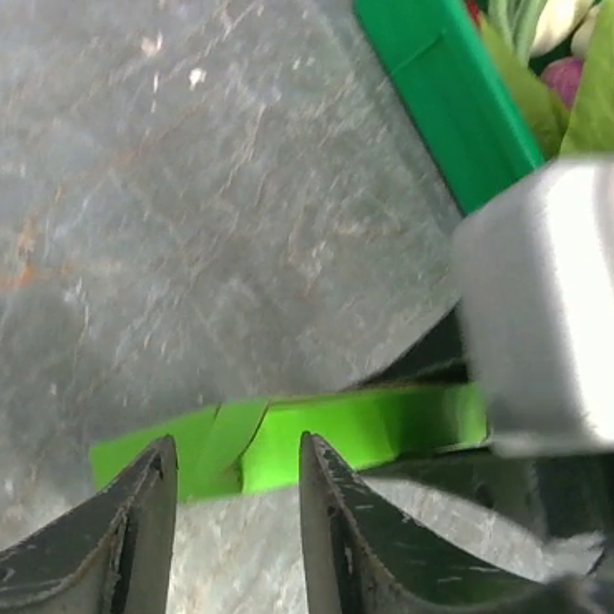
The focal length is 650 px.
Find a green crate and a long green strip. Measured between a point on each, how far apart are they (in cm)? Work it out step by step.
Green crate: at (414, 19), depth ~ 34.3 cm
Long green strip: at (238, 447), depth ~ 17.6 cm
Offset across the image ~ 22.6 cm
Depth offset = 34.3 - 17.6 = 16.7 cm
Total distance = sqrt(offset across the image**2 + depth offset**2) = sqrt(22.6**2 + 16.7**2) = 28.1 cm
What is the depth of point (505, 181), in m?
0.35
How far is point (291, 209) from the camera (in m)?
0.33
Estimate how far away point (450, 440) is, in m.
0.24
